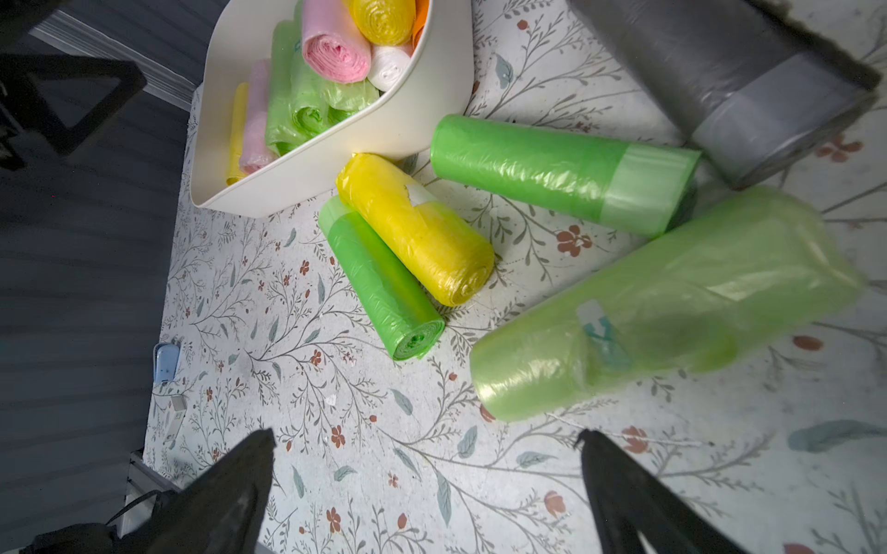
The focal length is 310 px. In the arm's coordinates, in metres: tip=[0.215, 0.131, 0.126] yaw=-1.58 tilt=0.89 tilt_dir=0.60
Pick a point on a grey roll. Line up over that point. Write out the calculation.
Grey roll: pixel (734, 71)
Where the gripper would land: (516, 412)
Error right in the image ≈ 0.100 m
Error up in the image ≈ 0.136 m
Image right, in the arm's axes = (cos(yaw), sin(yaw)) = (cos(-1.58), sin(-1.58)) = (-0.009, -1.000)
Image up, in the arm's axes = (-sin(yaw), cos(yaw)) = (1.000, -0.009)
Move = error right * image right + error up * image up = 0.100 * (-0.009, -1.000) + 0.136 * (1.000, -0.009) = (0.135, -0.101) m
Goal = tip + move = (0.215, 0.131) + (0.135, -0.101) = (0.350, 0.030) m
Length of the move = sqrt(0.135^2 + (-0.101)^2) = 0.169 m
Already lined up (within 0.02 m)? 0.169 >= 0.02, so no
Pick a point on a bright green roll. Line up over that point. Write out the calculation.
Bright green roll: pixel (379, 282)
Where the gripper would land: (516, 412)
Error right in the image ≈ -0.101 m
Error up in the image ≈ 0.072 m
Image right, in the arm's axes = (cos(yaw), sin(yaw)) = (cos(-1.58), sin(-1.58)) = (-0.009, -1.000)
Image up, in the arm's axes = (-sin(yaw), cos(yaw)) = (1.000, -0.009)
Move = error right * image right + error up * image up = -0.101 * (-0.009, -1.000) + 0.072 * (1.000, -0.009) = (0.073, 0.100) m
Goal = tip + move = (0.215, 0.131) + (0.073, 0.100) = (0.288, 0.231) m
Length of the move = sqrt(0.073^2 + 0.100^2) = 0.124 m
Already lined up (within 0.02 m)? 0.124 >= 0.02, so no
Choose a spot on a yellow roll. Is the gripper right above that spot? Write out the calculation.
Yellow roll: pixel (413, 226)
Where the gripper would land: (516, 412)
Error right in the image ≈ -0.064 m
Error up in the image ≈ 0.102 m
Image right, in the arm's axes = (cos(yaw), sin(yaw)) = (cos(-1.58), sin(-1.58)) = (-0.009, -1.000)
Image up, in the arm's axes = (-sin(yaw), cos(yaw)) = (1.000, -0.009)
Move = error right * image right + error up * image up = -0.064 * (-0.009, -1.000) + 0.102 * (1.000, -0.009) = (0.103, 0.063) m
Goal = tip + move = (0.215, 0.131) + (0.103, 0.063) = (0.318, 0.194) m
Length of the move = sqrt(0.103^2 + 0.063^2) = 0.121 m
Lined up (within 0.02 m)? 0.121 >= 0.02, so no
